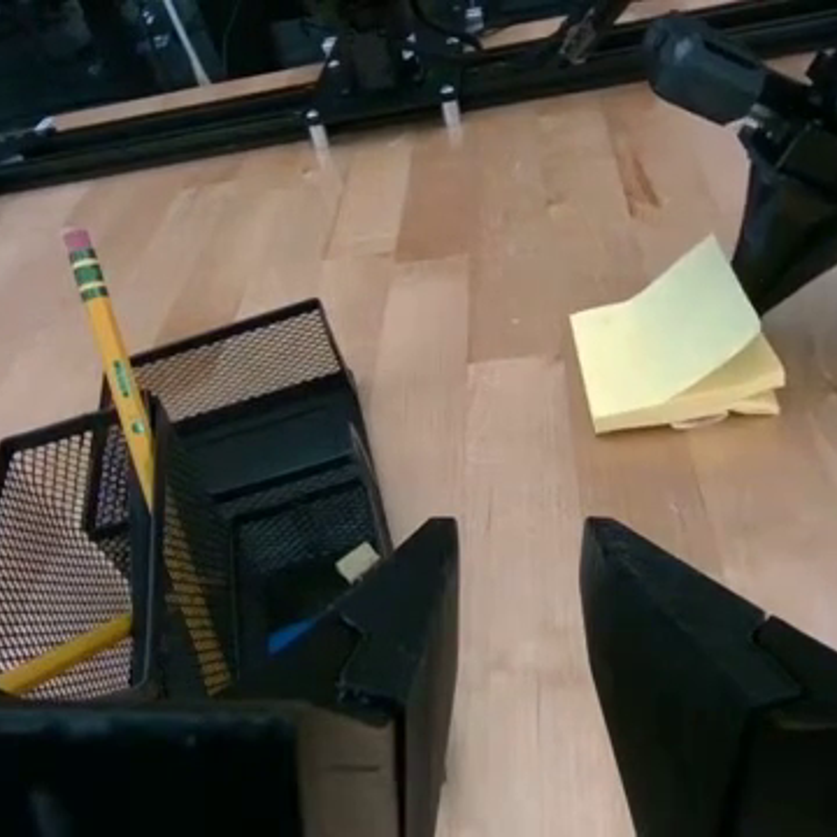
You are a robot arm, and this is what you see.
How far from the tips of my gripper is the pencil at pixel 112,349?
0.162 metres

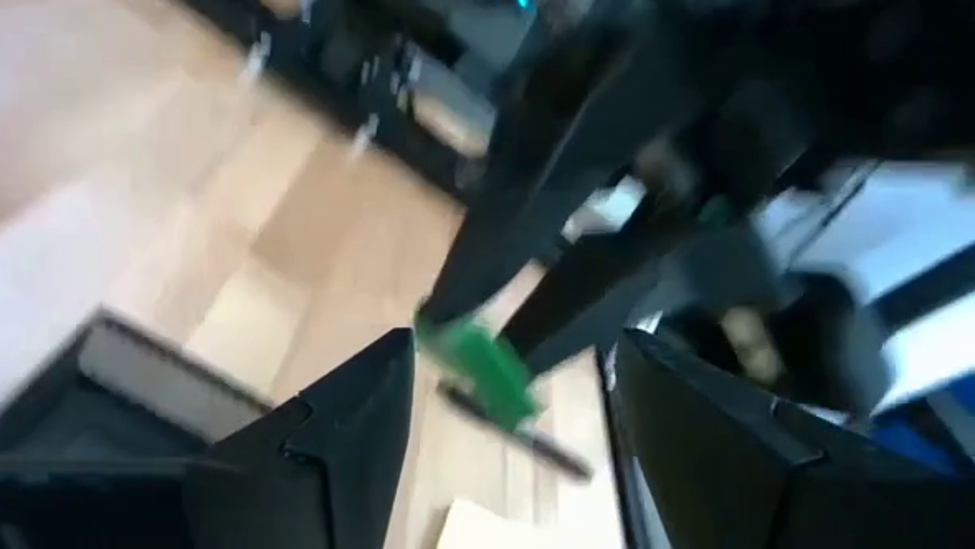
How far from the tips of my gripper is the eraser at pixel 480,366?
0.016 metres

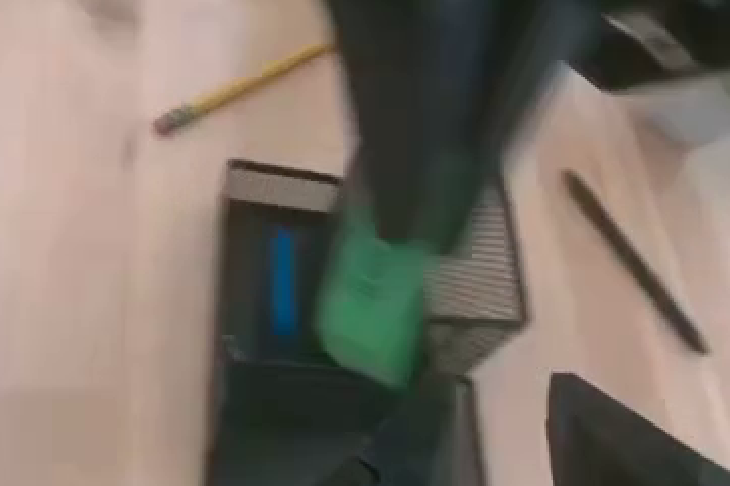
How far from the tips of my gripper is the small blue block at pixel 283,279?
0.209 metres

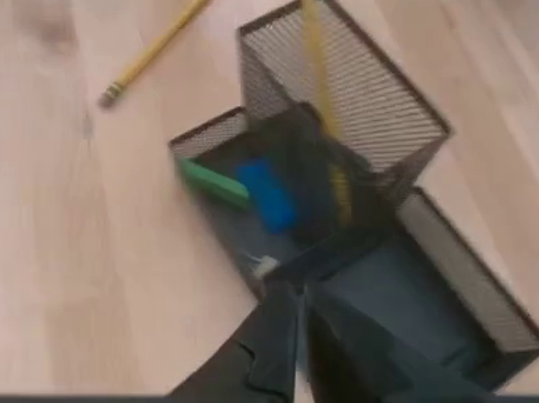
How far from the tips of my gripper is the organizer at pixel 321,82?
0.156 metres

